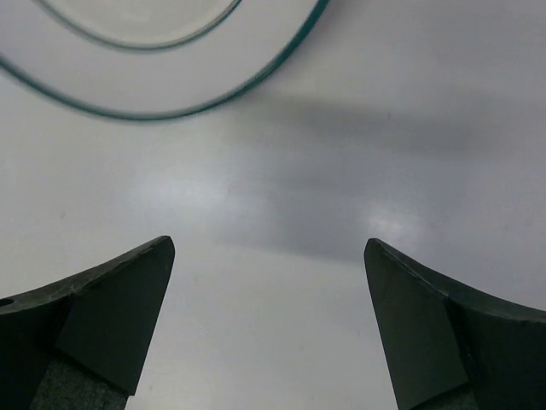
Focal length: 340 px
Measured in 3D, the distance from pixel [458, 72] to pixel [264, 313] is 19.6 cm.
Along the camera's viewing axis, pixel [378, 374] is 26.3 cm out.
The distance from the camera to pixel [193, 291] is 24.4 cm.
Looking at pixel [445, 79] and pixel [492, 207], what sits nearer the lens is pixel [445, 79].
